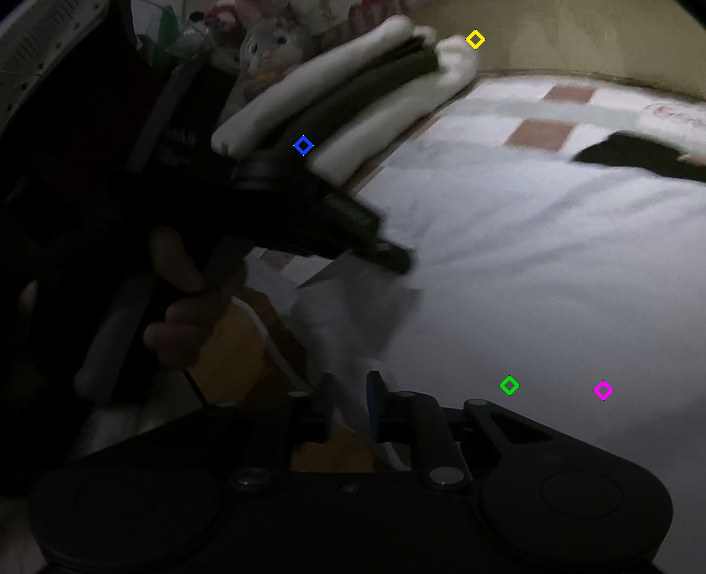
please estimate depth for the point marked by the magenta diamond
Approximately 13.1 centimetres
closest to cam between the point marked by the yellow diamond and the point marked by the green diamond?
The point marked by the green diamond
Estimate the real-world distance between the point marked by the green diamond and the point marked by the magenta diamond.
Approximately 5.7 centimetres
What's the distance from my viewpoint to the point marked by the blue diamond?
Approximately 35.2 centimetres
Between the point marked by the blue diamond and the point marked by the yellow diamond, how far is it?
Approximately 38.5 centimetres
